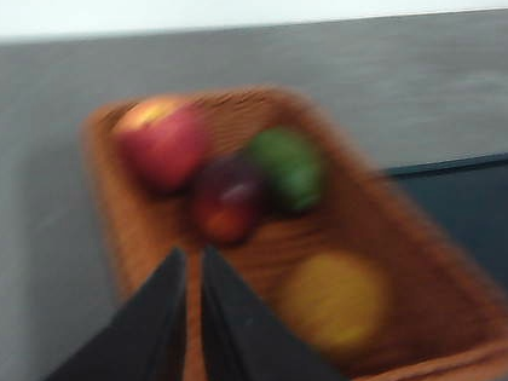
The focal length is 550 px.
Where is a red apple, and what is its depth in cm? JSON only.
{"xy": [229, 201], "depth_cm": 37.5}
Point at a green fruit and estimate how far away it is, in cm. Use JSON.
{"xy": [290, 162], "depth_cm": 41.3}
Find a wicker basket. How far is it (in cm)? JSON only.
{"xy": [452, 336], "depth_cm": 31.2}
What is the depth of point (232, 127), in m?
0.500
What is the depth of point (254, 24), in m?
0.811
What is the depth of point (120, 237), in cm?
34.0
